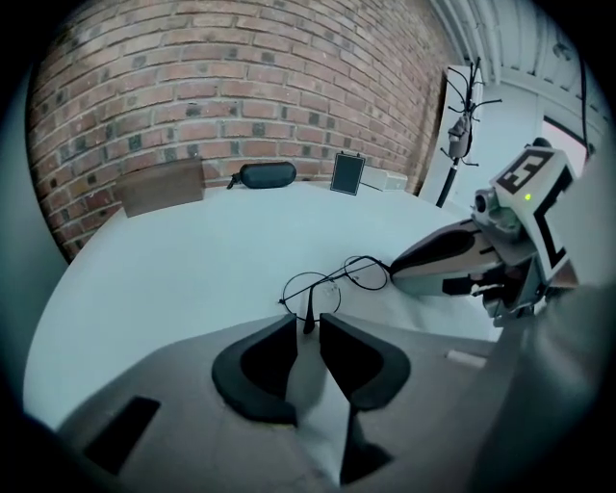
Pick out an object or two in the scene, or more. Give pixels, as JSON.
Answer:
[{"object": "brown box", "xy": [162, 185]}, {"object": "dark glasses case", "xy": [267, 174]}]

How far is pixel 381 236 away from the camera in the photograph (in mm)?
250

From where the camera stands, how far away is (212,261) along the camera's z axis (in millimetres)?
156

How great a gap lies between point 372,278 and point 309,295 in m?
0.08

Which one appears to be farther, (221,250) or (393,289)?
(221,250)

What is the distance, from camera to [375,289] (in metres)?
0.15

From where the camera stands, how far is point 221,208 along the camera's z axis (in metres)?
0.27

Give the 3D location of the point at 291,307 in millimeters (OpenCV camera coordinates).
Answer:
(-16, 59, 126)

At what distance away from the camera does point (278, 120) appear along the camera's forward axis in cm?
37.1

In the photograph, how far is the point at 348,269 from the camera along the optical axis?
0.17m

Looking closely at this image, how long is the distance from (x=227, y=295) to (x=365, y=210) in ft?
1.11

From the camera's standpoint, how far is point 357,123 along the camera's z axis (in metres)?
0.50

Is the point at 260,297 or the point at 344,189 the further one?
the point at 344,189

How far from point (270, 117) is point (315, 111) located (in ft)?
0.54

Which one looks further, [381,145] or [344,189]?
[381,145]

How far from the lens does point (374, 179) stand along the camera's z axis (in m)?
0.59

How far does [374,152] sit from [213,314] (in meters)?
0.87

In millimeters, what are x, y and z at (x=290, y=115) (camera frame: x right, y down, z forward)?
(-60, -410, 375)
